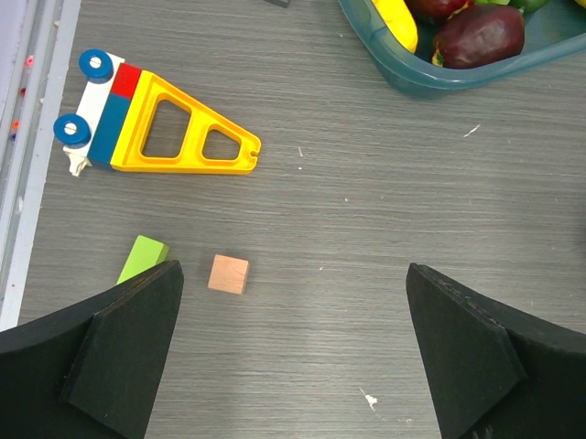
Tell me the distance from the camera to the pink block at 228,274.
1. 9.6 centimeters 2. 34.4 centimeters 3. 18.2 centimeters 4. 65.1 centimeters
2
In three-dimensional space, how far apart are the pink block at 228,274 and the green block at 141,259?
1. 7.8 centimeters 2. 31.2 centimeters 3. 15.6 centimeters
1
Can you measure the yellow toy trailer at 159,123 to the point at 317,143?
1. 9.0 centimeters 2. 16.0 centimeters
2
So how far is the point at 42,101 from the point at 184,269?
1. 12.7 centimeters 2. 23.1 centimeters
2
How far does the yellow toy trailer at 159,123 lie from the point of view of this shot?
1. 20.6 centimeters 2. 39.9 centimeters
2
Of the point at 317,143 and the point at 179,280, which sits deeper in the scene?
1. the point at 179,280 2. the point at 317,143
2
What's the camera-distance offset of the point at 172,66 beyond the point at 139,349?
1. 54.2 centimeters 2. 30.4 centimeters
2
